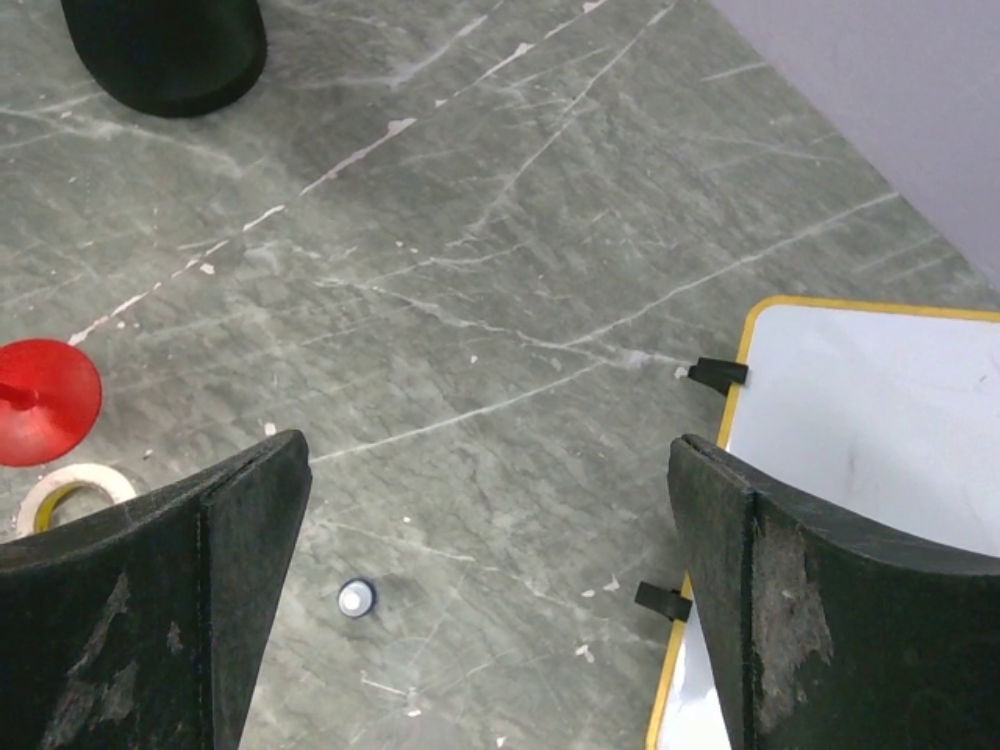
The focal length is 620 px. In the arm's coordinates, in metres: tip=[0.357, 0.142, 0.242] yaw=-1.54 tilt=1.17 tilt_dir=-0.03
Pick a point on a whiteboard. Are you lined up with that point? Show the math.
Whiteboard: at (866, 407)
Where the gripper would land if lowered vertically: (450, 504)
Gap right in the picture: about 0.235 m
Gap up in the picture: about 0.053 m
Picture right, in the arm's axes = (cos(yaw), sin(yaw)) = (cos(-1.54), sin(-1.54)) = (0.031, -1.000)
Picture up, in the arm's axes = (-sin(yaw), cos(yaw)) = (1.000, 0.031)
Move = gap right * picture right + gap up * picture up = 0.235 * (0.031, -1.000) + 0.053 * (1.000, 0.031) = (0.060, -0.233) m
Target = tip + move = (0.357, 0.142) + (0.060, -0.233) = (0.417, -0.091) m
Length of the move = sqrt(0.060^2 + (-0.233)^2) = 0.241 m
Lined up (within 0.02 m)? 0.241 >= 0.02, so no
